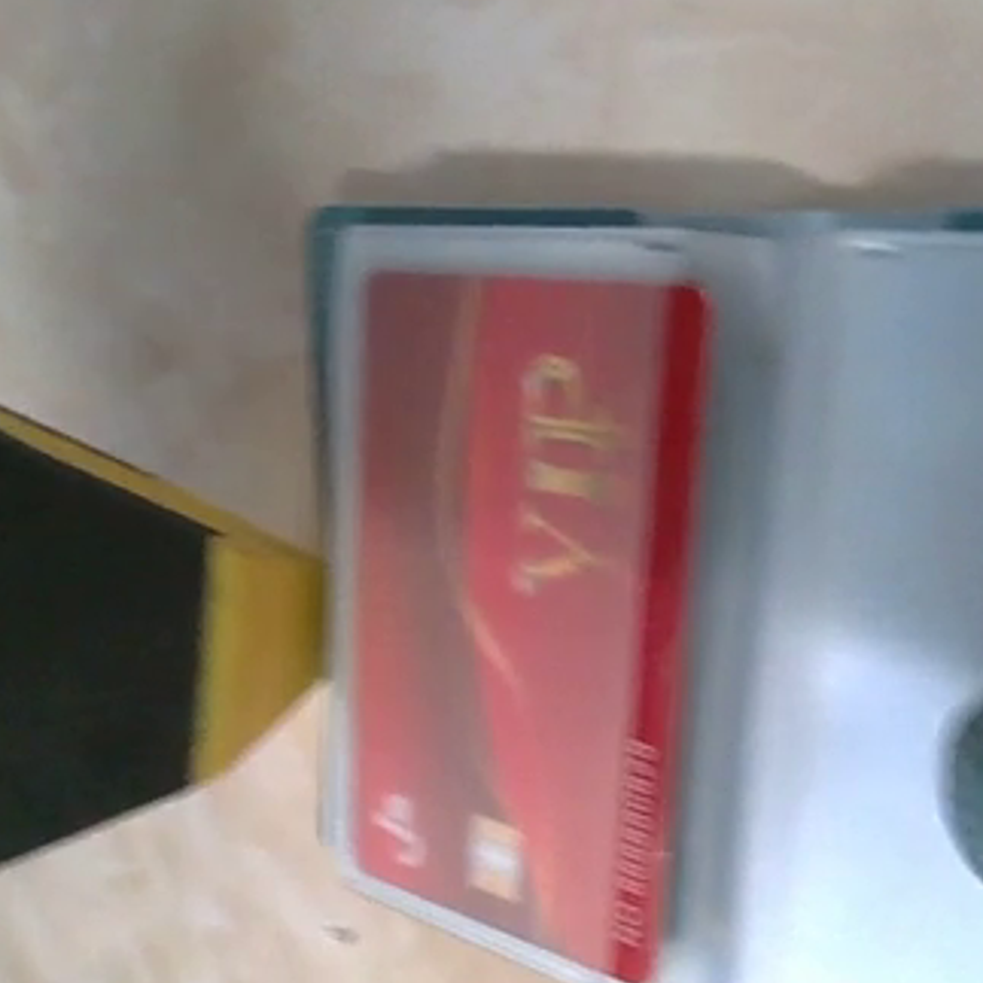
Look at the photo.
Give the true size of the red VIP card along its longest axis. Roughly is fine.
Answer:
8cm
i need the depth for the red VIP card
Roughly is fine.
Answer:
15cm
